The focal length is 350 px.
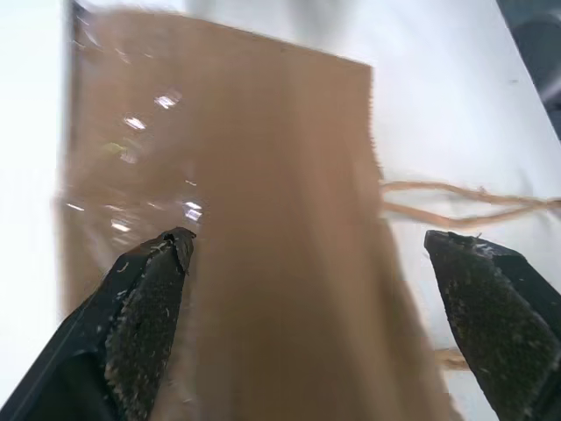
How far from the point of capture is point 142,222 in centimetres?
10.0

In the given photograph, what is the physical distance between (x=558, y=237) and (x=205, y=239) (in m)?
0.174

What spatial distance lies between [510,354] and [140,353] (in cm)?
7.3

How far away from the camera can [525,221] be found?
0.565 ft

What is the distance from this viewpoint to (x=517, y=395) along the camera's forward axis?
0.065 metres

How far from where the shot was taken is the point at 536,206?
0.569ft

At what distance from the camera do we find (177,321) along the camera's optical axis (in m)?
0.094

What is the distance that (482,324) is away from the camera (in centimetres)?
7.6

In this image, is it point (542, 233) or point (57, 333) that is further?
point (542, 233)

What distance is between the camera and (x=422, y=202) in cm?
16.2

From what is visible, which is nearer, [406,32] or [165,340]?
[165,340]

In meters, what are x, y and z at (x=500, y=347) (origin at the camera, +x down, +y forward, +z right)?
(0.028, 0.070, 0.045)

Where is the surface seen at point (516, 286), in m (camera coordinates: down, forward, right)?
(0.014, 0.067, 0.046)

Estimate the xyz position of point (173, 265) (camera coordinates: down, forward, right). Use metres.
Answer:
(0.013, 0.088, -0.027)

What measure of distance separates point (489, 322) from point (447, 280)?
1.9 cm

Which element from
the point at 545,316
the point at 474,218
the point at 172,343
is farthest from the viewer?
the point at 474,218

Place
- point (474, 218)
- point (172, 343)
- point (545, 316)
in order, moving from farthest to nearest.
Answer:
point (474, 218)
point (172, 343)
point (545, 316)

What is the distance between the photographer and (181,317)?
0.310ft

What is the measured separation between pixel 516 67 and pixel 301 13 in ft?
0.415

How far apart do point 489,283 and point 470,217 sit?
0.106 metres

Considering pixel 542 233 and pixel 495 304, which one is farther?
pixel 542 233

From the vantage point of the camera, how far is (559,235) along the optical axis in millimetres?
170
